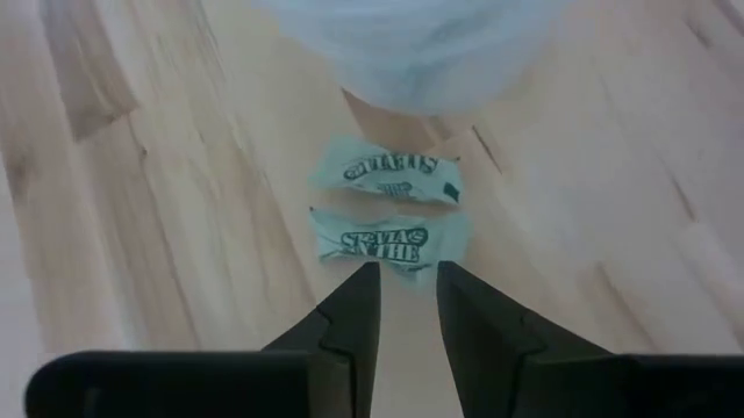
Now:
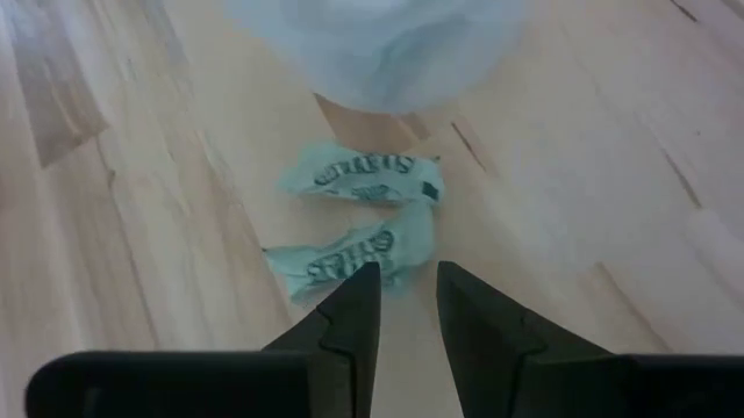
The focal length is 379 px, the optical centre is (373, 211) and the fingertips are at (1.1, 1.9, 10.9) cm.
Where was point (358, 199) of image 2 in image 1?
[383, 194]
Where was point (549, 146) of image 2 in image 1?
[561, 155]
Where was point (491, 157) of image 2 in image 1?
[507, 161]
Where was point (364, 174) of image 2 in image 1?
[390, 172]
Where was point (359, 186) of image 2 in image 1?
[385, 182]
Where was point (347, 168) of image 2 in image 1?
[374, 165]
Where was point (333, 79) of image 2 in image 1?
[360, 82]
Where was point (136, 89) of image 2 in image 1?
[167, 70]
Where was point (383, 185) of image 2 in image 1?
[407, 182]
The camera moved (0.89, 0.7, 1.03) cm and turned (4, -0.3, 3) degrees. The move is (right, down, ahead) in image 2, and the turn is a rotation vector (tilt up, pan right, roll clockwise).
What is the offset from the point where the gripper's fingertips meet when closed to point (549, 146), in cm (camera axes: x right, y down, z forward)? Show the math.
In image 1: (561, 155)
Lens distortion: small
Corrected for the turn = (561, 155) rotated by (-4, 0.3, -3) degrees = (559, 172)
Parallax in y = 172 - 146 = 26 px
Pixels from centre = 172 - 211 = -39 px
Depth = (focal length * move down - pixels from centre * move ahead) / parallax = (379 * 0.7 - (-39) * 1.03) / 26 = (265.3 - (-40.17)) / 26 = 305.47 / 26 = 11.7 cm
Right of the camera = (x - centre x) * depth / focal length = (549 - 373) * 11.7 / 379 = 5.4 cm
Down from the camera = (y - centre y) * depth / focal length = (146 - 211) * 11.7 / 379 = -2.0 cm
Offset = (right, down, depth) - fingertips = (5.4, -2.0, 11.7) - (1.1, 1.9, 10.9) = (4.3, -3.9, 0.8) cm
Between the fingers? no
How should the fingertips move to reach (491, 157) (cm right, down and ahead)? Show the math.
In image 1: (507, 161)
Lens distortion: small
Corrected for the turn = (507, 161) rotated by (-4, 0.3, -3) degrees = (506, 181)
Parallax in y = 181 - 157 = 24 px
Pixels from centre = 181 - 211 = -30 px
Depth = (focal length * move down - pixels from centre * move ahead) / parallax = (379 * 0.7 - (-30) * 1.03) / 24 = (265.3 - (-30.9)) / 24 = 296.2 / 24 = 12.3 cm
Right of the camera = (x - centre x) * depth / focal length = (491 - 373) * 12.3 / 379 = 3.8 cm
Down from the camera = (y - centre y) * depth / focal length = (157 - 211) * 12.3 / 379 = -1.8 cm
Offset = (right, down, depth) - fingertips = (3.8, -1.8, 12.3) - (1.1, 1.9, 10.9) = (2.7, -3.7, 1.4) cm
Between the fingers? no
